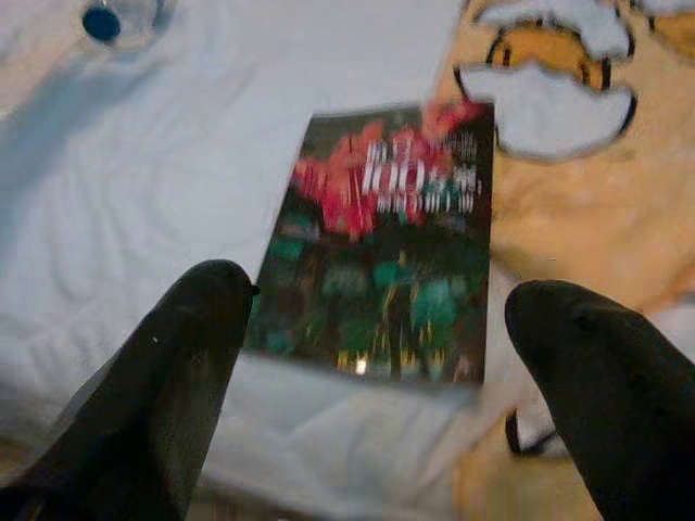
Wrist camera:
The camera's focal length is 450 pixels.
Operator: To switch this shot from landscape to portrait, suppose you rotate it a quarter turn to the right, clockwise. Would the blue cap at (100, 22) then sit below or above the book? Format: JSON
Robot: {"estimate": "above"}
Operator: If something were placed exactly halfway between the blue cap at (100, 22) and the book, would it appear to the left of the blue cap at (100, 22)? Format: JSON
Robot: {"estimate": "no"}
